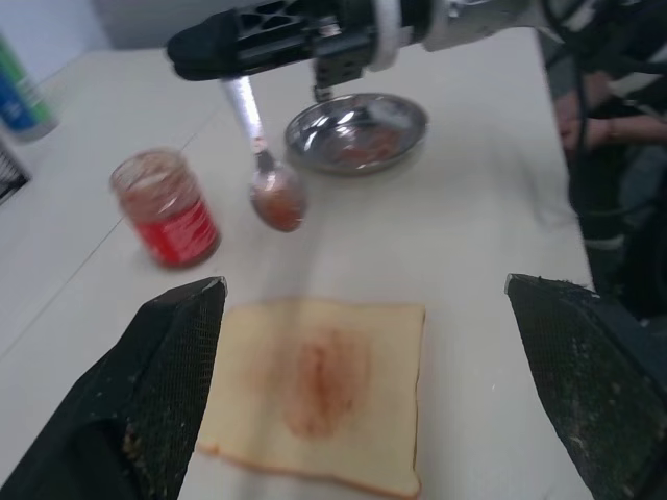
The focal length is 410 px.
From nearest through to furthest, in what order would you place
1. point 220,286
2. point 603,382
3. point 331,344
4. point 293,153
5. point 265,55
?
point 603,382 < point 220,286 < point 265,55 < point 331,344 < point 293,153

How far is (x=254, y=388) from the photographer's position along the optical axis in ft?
0.777

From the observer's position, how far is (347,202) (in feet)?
1.176

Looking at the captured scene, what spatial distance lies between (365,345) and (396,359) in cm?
2.1

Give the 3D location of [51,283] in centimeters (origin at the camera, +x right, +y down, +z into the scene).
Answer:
(-23.2, 2.6, 33.4)

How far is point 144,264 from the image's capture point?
337 mm

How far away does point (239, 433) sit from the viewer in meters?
0.220

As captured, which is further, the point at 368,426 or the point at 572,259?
the point at 572,259

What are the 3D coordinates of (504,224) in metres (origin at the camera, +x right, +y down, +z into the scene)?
(0.132, -0.022, 0.314)

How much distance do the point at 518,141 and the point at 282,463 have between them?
0.348m

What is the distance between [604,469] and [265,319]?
0.732 feet

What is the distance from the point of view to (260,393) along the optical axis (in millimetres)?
234

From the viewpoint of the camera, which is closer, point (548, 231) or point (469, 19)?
point (469, 19)

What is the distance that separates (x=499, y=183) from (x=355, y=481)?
0.868ft

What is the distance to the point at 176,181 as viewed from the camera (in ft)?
0.952

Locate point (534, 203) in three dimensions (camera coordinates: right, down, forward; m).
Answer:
(0.162, -0.040, 0.327)

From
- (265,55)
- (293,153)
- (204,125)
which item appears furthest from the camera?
(204,125)

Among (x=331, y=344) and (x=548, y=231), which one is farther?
(x=548, y=231)

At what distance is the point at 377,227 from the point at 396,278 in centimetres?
5.6

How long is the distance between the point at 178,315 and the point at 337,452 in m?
0.163

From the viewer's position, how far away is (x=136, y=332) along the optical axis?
6.9 centimetres

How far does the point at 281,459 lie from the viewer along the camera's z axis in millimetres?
208

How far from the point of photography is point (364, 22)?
0.204m
